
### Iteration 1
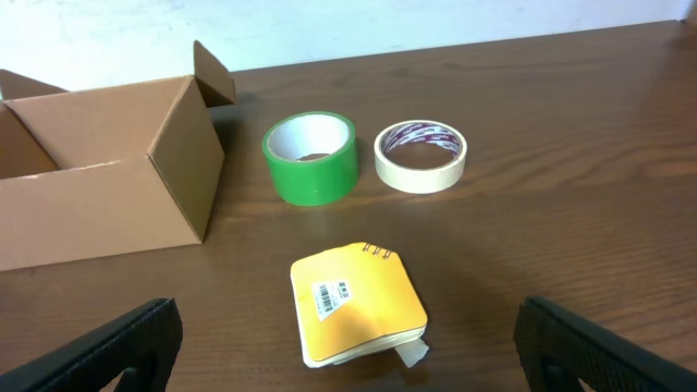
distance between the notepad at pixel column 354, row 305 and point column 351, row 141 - 15.0 cm
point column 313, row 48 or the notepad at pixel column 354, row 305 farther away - Point column 313, row 48

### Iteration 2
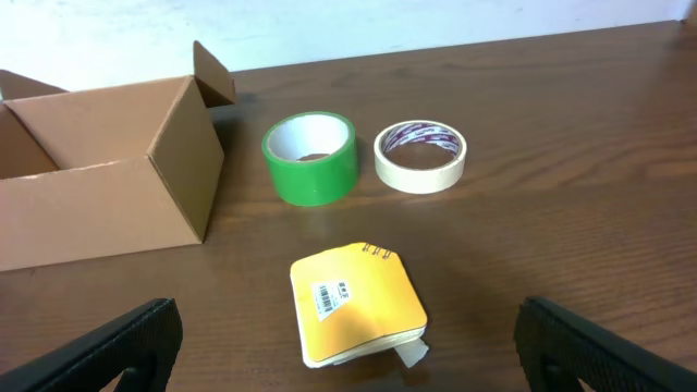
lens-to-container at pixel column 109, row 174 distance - 24.6 cm
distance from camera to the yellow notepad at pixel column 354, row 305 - 23.3 cm
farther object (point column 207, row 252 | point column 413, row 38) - Point column 413, row 38
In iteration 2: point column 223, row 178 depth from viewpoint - 38.0 cm

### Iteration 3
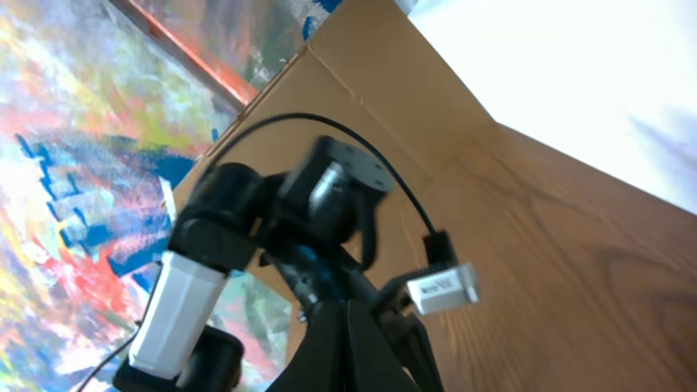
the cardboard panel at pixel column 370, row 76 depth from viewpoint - 85.9 cm

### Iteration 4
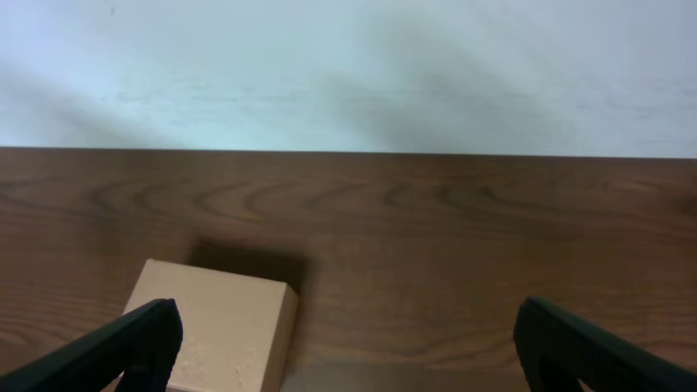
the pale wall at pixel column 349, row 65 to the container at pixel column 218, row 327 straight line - 36.9 cm
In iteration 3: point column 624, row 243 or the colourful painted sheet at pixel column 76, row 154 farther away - The colourful painted sheet at pixel column 76, row 154
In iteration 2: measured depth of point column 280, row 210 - 33.3 cm
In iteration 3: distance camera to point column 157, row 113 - 90.6 cm
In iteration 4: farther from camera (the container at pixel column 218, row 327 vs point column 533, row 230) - Point column 533, row 230
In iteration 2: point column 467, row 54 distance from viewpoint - 54.1 cm
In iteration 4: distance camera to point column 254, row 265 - 56.7 cm
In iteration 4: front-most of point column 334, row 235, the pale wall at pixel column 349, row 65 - The pale wall at pixel column 349, row 65
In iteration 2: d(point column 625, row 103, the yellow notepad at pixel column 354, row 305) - 40.3 cm
